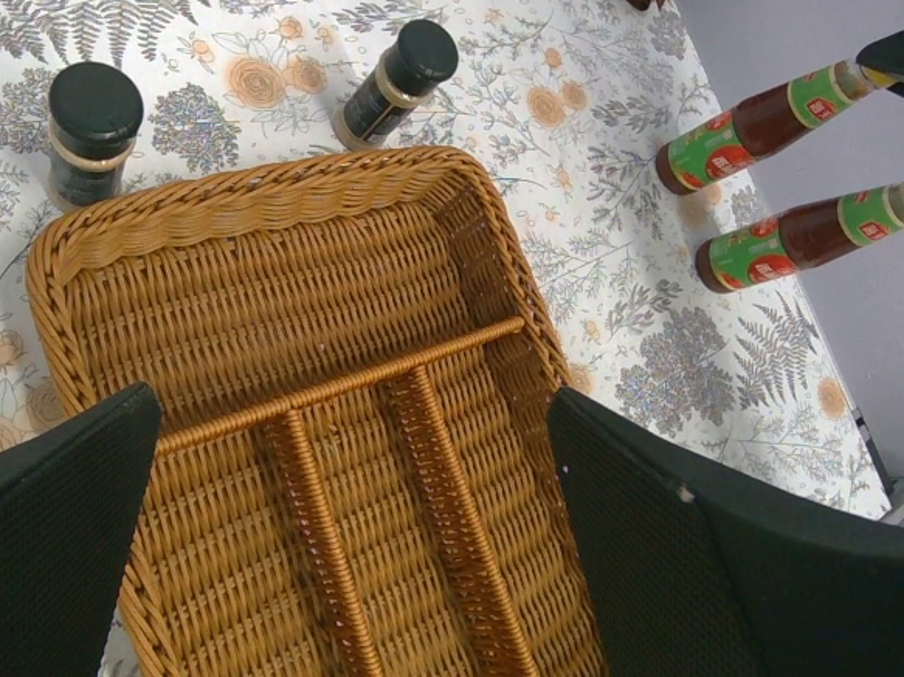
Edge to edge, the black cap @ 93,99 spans 0.040 meters.
